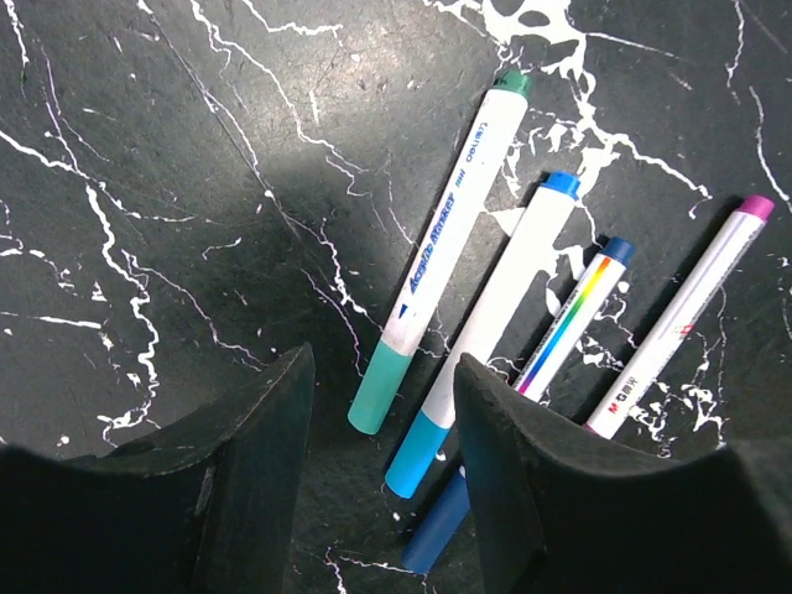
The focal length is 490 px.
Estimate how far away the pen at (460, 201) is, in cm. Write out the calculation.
Actual size ≈ 12.3 cm
Edge pixels: (357, 428), (519, 72)
Size in the image = sqrt((519 - 357)^2 + (428 - 72)^2) = 391 px
Distance from the camera = focal length * actual size / size in the image = 490 * 12.3 / 391 = 15.4 cm
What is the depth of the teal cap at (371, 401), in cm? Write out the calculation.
Actual size ≈ 3.0 cm
Edge pixels: (359, 430), (394, 351)
Size in the image = sqrt((394 - 359)^2 + (430 - 351)^2) = 86 px
Distance from the camera = focal length * actual size / size in the image = 490 * 3.0 / 86 = 17.1 cm
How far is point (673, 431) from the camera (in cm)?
19.4
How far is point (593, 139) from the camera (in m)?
0.159
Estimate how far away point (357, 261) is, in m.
0.158
